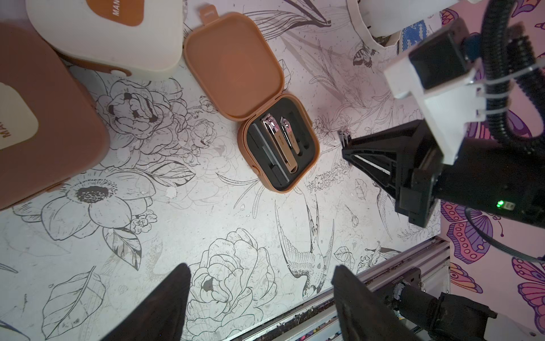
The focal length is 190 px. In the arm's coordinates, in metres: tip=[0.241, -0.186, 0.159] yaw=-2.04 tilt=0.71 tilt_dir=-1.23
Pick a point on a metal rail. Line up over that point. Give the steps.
Metal rail: pixel (383, 265)
Going straight down, the gripper lands at: (198, 217)
Offset right in the image ~ 0.384 m
Offset up in the image ~ -0.141 m
Image right, in the arm's axes = (cos(yaw), sin(yaw)) = (cos(-2.04), sin(-2.04)) = (-0.452, -0.892)
Image up, in the arm's axes = (-sin(yaw), cos(yaw)) = (0.892, -0.452)
Move = offset right * image right + offset up * image up = 0.384 * (-0.452, -0.892) + (-0.141) * (0.892, -0.452) = (-0.299, -0.279) m
Goal = tip + move = (0.241, -0.186) + (-0.299, -0.279) = (-0.058, -0.465) m
Length of the move = sqrt((-0.299)**2 + (-0.279)**2) = 0.409 m
Lined up before the move (within 0.02 m)? 0.409 >= 0.02, so no
